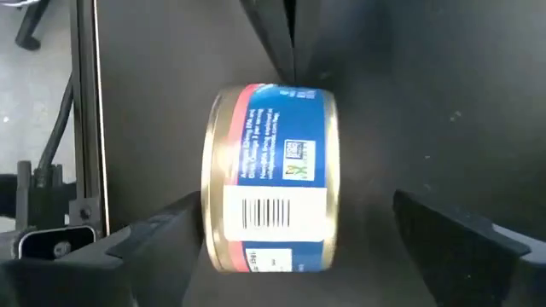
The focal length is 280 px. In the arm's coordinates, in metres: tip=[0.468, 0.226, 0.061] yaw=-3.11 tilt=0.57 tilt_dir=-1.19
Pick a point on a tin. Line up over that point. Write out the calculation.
Tin: at (272, 174)
Going straight down, the gripper lands at: (304, 201)
Offset right in the image ≈ -0.007 m
Offset up in the image ≈ 0.008 m
Image right, in the arm's axes = (cos(yaw), sin(yaw)) = (cos(-3.11), sin(-3.11)) = (-1.000, -0.032)
Image up, in the arm's axes = (-sin(yaw), cos(yaw)) = (0.032, -1.000)
Move = offset right × image right + offset up × image up = -0.007 × (-1.000, -0.032) + 0.008 × (0.032, -1.000) = (0.007, -0.008) m
New position = tip + move = (0.468, 0.226) + (0.007, -0.008) = (0.475, 0.218) m
Length of the move = √(0.007² + (-0.008)²) = 0.011 m
Lined up already (within 0.02 m)? 0.011 < 0.02, so yes
